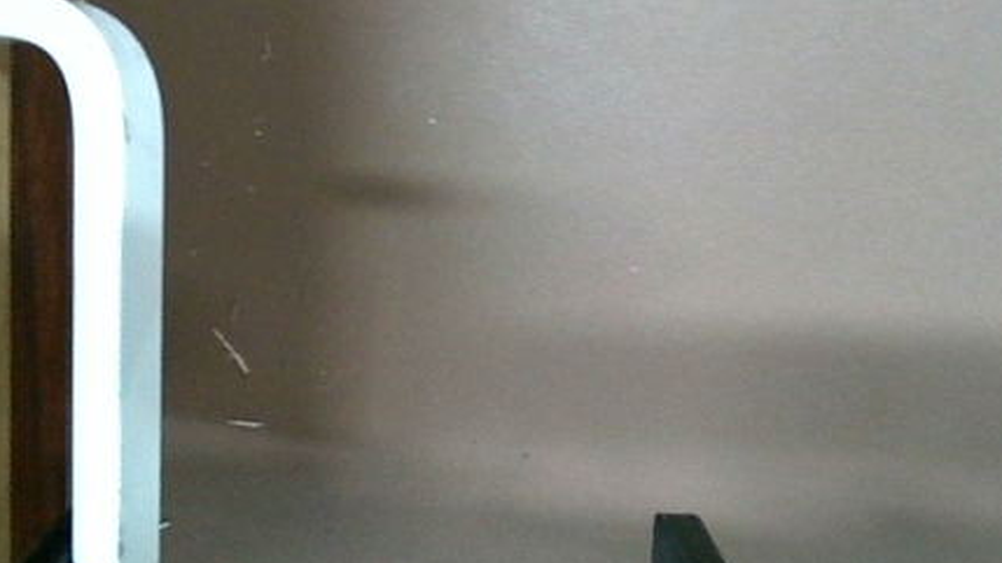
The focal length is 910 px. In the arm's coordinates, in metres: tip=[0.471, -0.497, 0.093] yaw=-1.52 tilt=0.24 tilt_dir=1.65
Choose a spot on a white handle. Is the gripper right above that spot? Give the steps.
White handle: pixel (113, 344)
Going straight down, the gripper lands at: (495, 372)
Gap right in the picture: about -0.023 m
Gap up in the picture: about 0.046 m
Picture right, in the arm's axes = (cos(yaw), sin(yaw)) = (cos(-1.52), sin(-1.52)) = (0.051, -0.999)
Picture up, in the arm's axes = (-sin(yaw), cos(yaw)) = (0.999, 0.051)
Move = gap right * picture right + gap up * picture up = -0.023 * (0.051, -0.999) + 0.046 * (0.999, 0.051) = (0.045, 0.025) m
Target = tip + move = (0.471, -0.497) + (0.045, 0.025) = (0.516, -0.472) m
Distance to move = sqrt(0.045^2 + 0.025^2) = 0.051 m
Lined up (within 0.02 m)? 0.051 >= 0.02, so no
